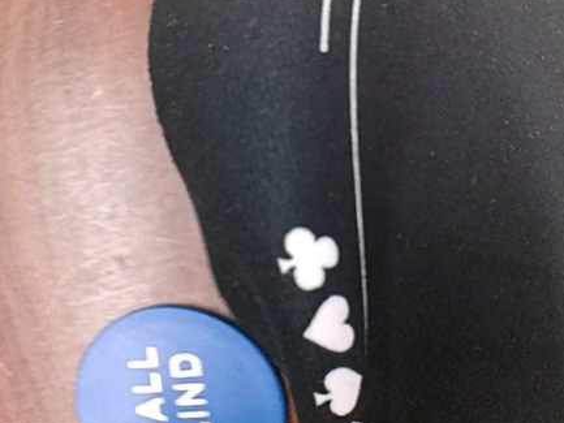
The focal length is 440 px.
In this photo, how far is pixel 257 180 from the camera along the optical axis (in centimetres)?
9.8

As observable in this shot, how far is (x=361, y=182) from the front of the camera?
0.098m

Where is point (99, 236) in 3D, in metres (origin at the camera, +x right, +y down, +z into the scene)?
(-0.041, 0.005, 0.093)

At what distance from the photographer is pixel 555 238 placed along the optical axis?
3.80 inches

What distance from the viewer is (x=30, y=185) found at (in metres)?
0.093

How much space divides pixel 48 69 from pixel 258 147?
5.7cm

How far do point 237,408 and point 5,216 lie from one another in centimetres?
7.0

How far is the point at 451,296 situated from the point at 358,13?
72 mm

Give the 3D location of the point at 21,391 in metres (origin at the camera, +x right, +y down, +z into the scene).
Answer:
(-0.065, 0.043, 0.090)

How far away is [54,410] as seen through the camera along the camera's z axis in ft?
0.295

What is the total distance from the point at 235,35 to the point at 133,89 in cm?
2.7

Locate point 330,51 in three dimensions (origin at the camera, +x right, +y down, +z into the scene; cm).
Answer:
(1.1, -3.8, 10.1)

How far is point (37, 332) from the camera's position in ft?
0.298

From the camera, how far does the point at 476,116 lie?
99 mm

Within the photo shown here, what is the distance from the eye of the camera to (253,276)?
0.094 meters

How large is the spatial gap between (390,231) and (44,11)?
0.340 ft

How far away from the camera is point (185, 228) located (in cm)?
9.4

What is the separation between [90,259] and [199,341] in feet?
0.101
